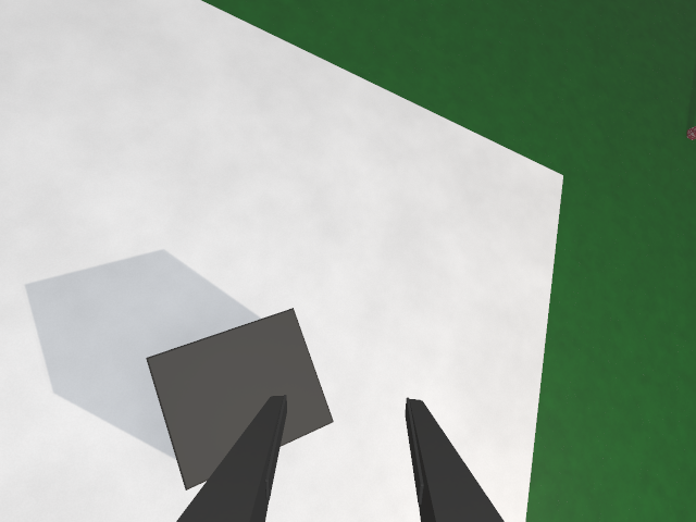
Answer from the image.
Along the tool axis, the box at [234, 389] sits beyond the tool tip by 7 centimeters.
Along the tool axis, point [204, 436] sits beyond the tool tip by 6 centimeters.
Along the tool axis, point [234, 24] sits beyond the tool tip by 29 centimeters.
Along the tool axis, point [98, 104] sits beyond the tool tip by 21 centimeters.
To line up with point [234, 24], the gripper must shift left.
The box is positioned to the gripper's left.
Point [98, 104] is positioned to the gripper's left.
